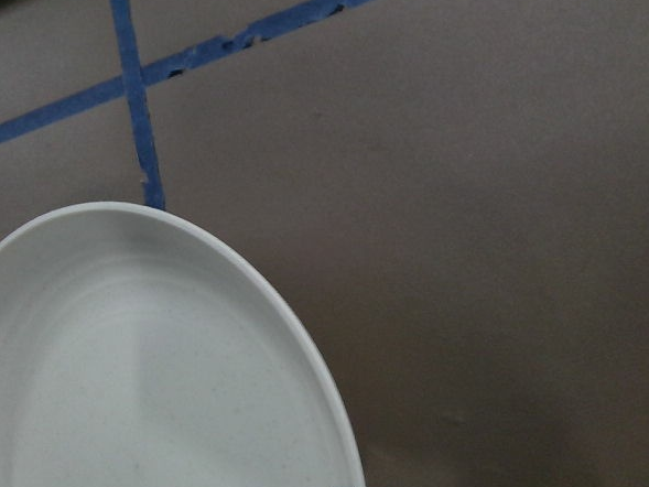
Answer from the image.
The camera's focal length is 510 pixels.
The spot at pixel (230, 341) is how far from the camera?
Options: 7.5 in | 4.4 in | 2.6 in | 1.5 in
7.5 in
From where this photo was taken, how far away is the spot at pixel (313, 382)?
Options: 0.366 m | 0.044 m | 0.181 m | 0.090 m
0.181 m
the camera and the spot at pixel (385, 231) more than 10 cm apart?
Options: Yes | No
Yes
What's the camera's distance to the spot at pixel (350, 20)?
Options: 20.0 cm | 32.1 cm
20.0 cm
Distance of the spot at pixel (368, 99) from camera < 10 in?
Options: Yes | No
Yes
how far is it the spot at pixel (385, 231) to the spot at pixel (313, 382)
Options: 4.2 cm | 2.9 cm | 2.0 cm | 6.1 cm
6.1 cm
